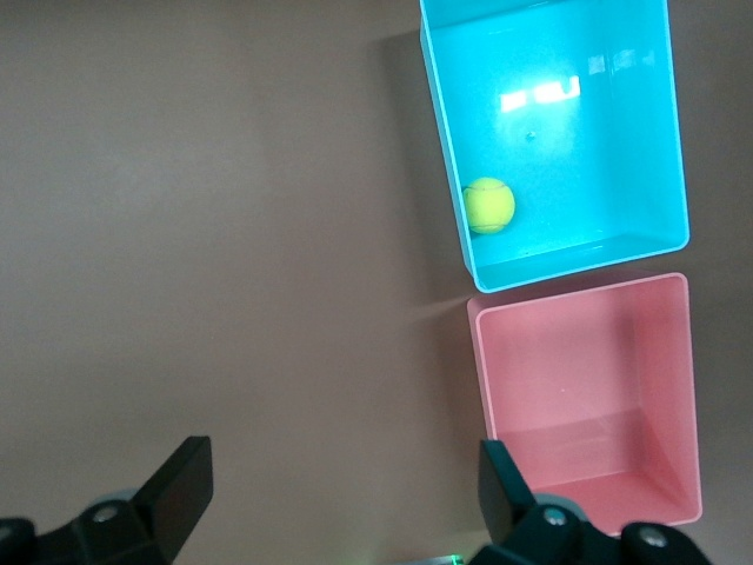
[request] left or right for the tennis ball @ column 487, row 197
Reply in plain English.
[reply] The lateral correction needed for the tennis ball @ column 487, row 197 is to the right.
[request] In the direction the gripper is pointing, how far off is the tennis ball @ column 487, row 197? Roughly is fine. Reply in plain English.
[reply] Counting only the direction the gripper points, the tennis ball @ column 487, row 197 is ahead of the jaw tips by 39 centimeters.
